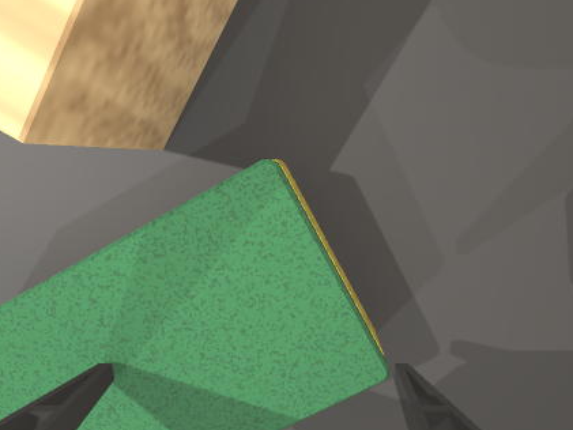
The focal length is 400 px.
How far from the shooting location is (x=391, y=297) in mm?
123

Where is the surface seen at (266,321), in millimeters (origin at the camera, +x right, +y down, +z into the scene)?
(-5, 27, 99)

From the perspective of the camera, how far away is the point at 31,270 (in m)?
0.129

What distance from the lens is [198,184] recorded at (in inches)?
4.82

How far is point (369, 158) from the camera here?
0.387ft

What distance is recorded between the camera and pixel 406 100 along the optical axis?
0.378 feet

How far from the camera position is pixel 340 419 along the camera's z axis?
5.13 inches

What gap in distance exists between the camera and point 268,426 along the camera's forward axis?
0.338 ft

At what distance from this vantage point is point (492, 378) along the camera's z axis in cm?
12.5

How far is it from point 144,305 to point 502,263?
10.5 cm

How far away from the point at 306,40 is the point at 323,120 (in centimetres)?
2.2

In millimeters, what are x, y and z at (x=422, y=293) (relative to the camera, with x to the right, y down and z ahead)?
(44, 25, 122)
